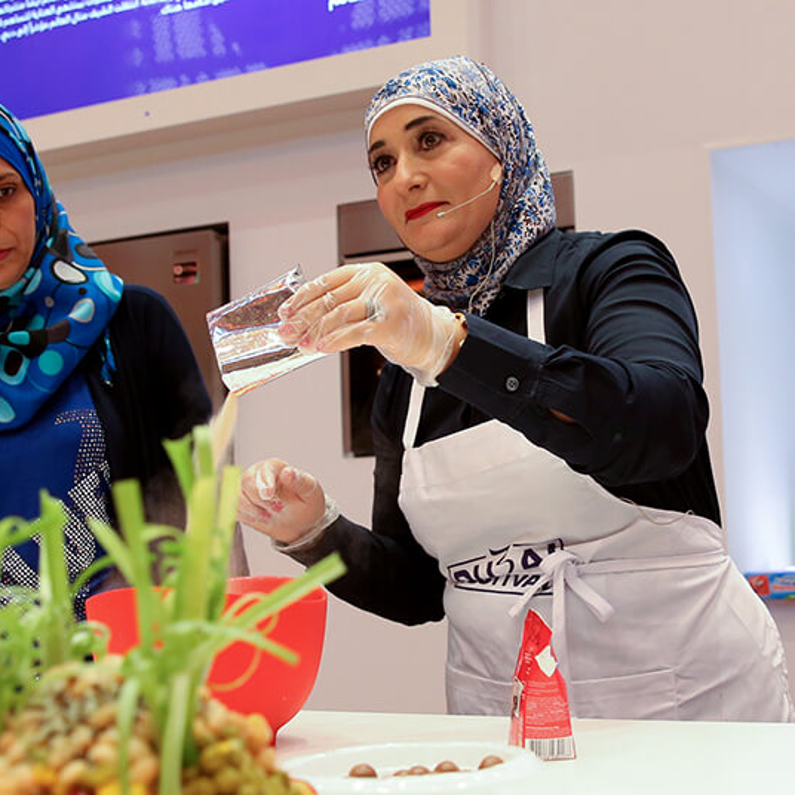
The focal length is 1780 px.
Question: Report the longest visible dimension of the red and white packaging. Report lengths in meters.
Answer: 0.16 m

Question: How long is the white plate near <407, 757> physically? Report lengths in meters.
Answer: 0.26 m

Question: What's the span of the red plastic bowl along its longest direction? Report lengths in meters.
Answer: 0.26 m

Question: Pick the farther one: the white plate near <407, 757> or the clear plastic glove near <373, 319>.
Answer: The clear plastic glove

